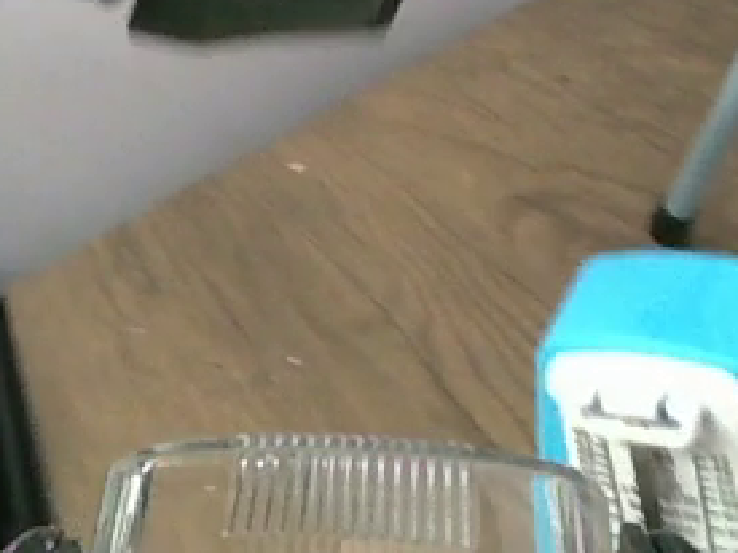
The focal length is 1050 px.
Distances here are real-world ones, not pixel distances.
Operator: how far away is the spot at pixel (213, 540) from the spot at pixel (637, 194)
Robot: About 19 inches
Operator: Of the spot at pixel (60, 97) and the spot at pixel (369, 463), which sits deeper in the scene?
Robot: The spot at pixel (60, 97)
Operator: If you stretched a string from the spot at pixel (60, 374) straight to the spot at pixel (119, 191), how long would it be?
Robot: About 8 inches
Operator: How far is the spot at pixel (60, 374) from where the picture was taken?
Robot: About 23 inches
